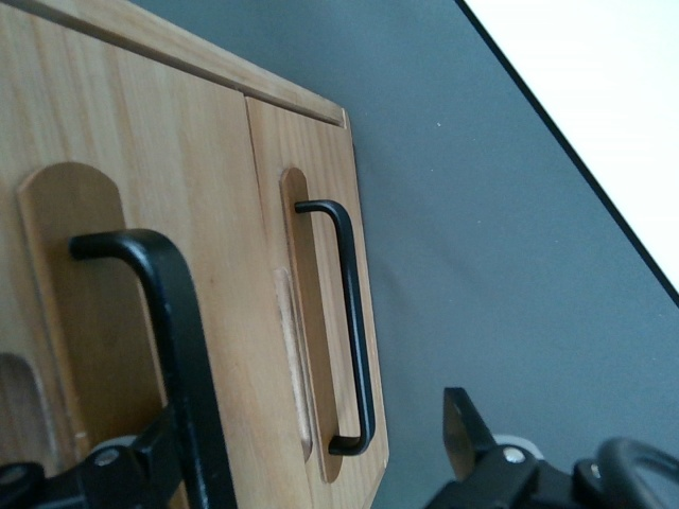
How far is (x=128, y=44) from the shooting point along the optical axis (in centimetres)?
14.5

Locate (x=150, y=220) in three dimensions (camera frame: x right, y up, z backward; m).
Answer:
(-0.069, 0.012, -0.145)

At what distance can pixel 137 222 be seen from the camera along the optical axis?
14.0 centimetres

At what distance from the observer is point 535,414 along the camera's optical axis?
0.357 metres

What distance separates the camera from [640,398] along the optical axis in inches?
12.78

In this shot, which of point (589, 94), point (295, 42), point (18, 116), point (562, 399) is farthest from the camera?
point (295, 42)

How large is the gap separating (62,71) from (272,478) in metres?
0.196

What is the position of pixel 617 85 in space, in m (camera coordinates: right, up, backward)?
(0.197, 0.123, -0.292)

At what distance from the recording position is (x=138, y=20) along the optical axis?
15.1 centimetres

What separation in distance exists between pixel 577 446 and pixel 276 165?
0.343 meters

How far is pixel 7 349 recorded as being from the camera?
10.1 centimetres

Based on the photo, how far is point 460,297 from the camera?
1.191 ft

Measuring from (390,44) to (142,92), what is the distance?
0.258 m

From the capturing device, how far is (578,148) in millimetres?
307

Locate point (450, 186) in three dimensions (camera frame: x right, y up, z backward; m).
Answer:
(0.090, 0.059, -0.349)

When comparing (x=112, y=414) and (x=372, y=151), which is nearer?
(x=112, y=414)

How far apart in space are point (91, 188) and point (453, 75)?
0.971 feet

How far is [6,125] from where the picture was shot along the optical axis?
4.09 inches

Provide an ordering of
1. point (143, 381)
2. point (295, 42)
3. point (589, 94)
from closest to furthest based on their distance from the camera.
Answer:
point (143, 381) < point (589, 94) < point (295, 42)

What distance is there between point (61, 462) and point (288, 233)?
159mm

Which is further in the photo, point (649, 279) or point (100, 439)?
point (649, 279)

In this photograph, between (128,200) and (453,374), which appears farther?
(453,374)

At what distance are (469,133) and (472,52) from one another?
0.205 ft
